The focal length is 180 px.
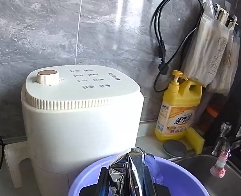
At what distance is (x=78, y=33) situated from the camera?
16.07 inches

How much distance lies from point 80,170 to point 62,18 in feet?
1.098

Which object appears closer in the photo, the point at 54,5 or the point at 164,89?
the point at 54,5

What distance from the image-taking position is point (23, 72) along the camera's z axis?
0.386 m

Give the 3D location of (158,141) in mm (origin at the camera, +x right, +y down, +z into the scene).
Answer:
(130, 147, 591)

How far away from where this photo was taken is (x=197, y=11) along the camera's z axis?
508mm

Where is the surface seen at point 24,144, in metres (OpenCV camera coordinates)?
(-0.190, 0.085, 0.307)

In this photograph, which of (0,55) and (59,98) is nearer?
(59,98)

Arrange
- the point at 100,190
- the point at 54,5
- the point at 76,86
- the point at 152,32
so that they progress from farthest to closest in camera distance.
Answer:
the point at 152,32 → the point at 54,5 → the point at 76,86 → the point at 100,190

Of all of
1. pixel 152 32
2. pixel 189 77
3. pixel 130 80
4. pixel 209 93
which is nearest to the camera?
pixel 130 80

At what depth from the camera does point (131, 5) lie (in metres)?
0.429

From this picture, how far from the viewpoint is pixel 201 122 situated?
25.90 inches

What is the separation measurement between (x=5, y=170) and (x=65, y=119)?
32.6 centimetres

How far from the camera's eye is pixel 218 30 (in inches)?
18.69

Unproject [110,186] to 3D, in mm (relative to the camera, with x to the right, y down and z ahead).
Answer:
(-6, 52, 97)

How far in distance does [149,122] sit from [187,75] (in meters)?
0.210

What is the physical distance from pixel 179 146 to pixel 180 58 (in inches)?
11.49

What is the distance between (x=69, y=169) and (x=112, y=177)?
0.590 ft

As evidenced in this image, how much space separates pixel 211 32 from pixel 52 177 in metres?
0.570

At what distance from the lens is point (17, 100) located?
40.5 centimetres

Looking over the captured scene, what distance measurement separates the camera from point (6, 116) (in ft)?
1.325

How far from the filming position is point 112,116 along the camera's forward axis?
25.3 cm

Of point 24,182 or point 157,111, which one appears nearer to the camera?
point 24,182
